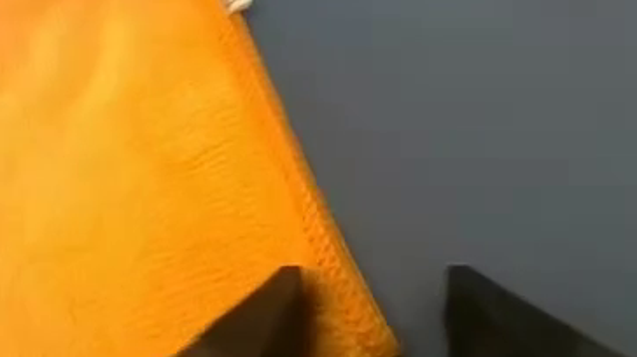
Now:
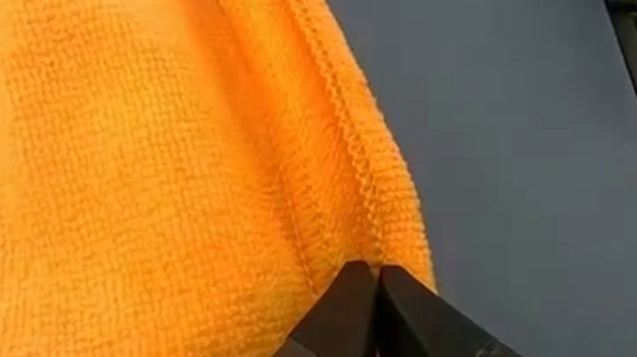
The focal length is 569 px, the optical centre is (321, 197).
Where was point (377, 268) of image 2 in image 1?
on the gripper
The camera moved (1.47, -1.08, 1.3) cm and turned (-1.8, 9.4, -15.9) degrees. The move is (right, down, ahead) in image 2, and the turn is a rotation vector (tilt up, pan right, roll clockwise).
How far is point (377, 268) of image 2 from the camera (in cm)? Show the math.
Match in image 1: it moves with the camera, so can't triangulate
Depth ≈ 10.4 cm
